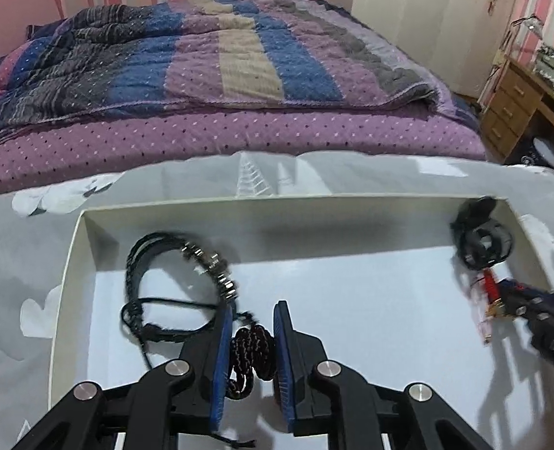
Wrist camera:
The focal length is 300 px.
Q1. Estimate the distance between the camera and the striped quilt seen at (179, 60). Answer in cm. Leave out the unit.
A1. 83.7

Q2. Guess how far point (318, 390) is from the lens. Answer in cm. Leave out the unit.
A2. 7.0

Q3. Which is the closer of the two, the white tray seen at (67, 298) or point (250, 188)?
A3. white tray seen at (67, 298)

